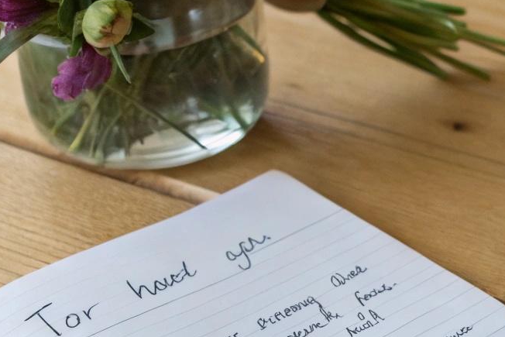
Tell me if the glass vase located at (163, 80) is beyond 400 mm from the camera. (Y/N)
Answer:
Y
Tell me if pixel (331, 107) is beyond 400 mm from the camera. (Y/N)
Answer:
Y
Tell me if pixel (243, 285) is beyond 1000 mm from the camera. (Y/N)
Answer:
N
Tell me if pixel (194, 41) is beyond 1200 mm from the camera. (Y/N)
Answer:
N
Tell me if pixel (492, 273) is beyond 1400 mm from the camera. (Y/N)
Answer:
N
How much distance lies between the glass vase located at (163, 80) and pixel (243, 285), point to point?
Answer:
Approx. 9.3 cm
